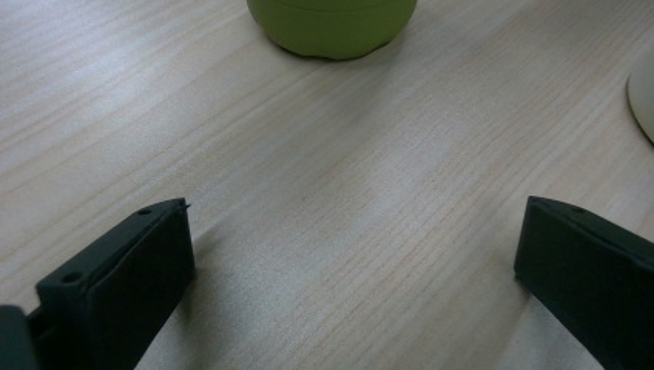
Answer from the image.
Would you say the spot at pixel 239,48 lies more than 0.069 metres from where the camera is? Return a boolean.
True
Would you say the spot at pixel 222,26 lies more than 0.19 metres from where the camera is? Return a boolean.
False
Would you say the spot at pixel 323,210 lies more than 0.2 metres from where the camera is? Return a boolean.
False
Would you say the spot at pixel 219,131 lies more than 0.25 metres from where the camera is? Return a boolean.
False
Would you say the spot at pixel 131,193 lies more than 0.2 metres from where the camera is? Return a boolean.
False
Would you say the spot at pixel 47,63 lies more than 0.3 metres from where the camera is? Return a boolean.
False
